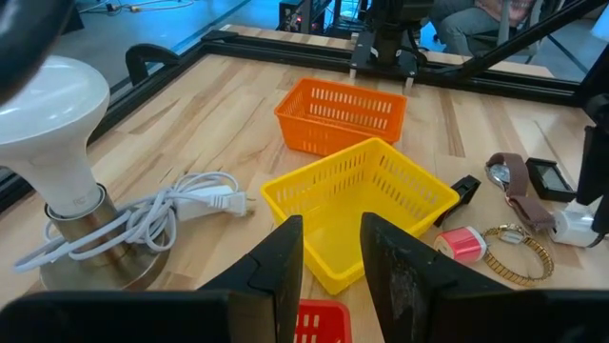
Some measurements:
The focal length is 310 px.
Query: The orange tray at (340,116), left or right of the fingertips, and how much?
[A] right by 3.9 centimetres
[B] left by 3.9 centimetres
Result: A
Query: what in-plane offset gets the end effector aligned with the white bulb-shaped lamp at (48,113) in the wrist cam view
[A] left by 14.6 centimetres, up by 3.1 centimetres
[B] left by 14.6 centimetres, down by 3.1 centimetres
[C] right by 14.6 centimetres, up by 3.1 centimetres
[D] right by 14.6 centimetres, down by 3.1 centimetres
Result: A
Query: Is the red tray at (319,322) at a distance of less than 7 centimetres from the tips of the gripper fingers?
[A] No
[B] Yes
Result: A
Query: How far above or below the gripper's pointing line does the pink block at (464,244) sit in the in-hand camera?
[A] down by 9.9 centimetres
[B] up by 9.9 centimetres
Result: A
Query: how far r the fingers from the yellow tray at (357,206)
[A] 12.9 centimetres
[B] 23.7 centimetres
[C] 43.6 centimetres
Result: B
Query: Looking at the gripper, is the brown strap at (520,191) off to its left or its right?
[A] right
[B] left
Result: A
Query: For alignment with the pink block at (464,244), would you move the gripper left or right?
[A] left
[B] right
Result: B
Query: Depth to the orange tray at (340,116), please.
[A] 46.3 centimetres
[B] 21.4 centimetres
Result: A
